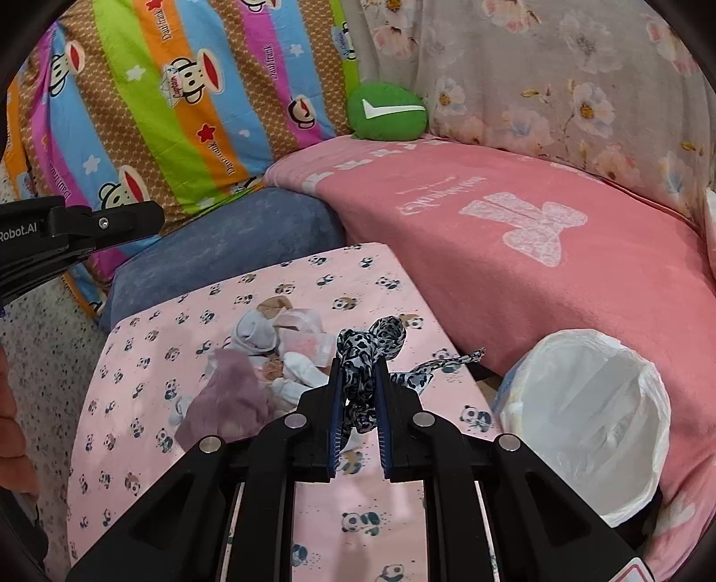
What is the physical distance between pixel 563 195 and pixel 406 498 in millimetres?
693

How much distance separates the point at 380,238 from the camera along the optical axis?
0.594m

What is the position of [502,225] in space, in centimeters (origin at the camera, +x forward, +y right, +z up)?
(42.1, 24.6, 13.1)

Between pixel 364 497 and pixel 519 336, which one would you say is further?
pixel 519 336

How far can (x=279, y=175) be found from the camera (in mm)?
900

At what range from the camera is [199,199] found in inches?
32.15

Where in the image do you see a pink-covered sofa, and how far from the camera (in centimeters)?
[514, 250], 37.3 centimeters

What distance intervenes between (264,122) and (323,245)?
0.541 m

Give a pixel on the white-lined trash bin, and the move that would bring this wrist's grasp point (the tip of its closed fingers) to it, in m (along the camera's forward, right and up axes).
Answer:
(586, 408), offset (0.174, 0.357, -0.132)

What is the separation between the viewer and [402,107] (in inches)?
37.86

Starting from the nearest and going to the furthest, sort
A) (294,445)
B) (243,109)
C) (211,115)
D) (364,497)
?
1. (294,445)
2. (364,497)
3. (211,115)
4. (243,109)

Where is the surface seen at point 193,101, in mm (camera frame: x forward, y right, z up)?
(590, -528, 637)

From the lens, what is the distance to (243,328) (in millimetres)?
298

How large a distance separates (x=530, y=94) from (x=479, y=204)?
1.907 feet

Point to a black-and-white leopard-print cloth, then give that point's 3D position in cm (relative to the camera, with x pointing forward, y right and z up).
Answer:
(371, 344), at (12.4, 0.5, -2.0)

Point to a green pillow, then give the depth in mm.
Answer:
(386,112), 967 mm

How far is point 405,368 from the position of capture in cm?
31.1

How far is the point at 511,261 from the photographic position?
367 mm

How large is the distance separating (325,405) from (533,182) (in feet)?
2.459

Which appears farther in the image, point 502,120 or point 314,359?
point 502,120

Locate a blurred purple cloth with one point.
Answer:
[228,403]

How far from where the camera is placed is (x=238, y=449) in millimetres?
70

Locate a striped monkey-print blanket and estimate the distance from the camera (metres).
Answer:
[156,112], 0.524 metres
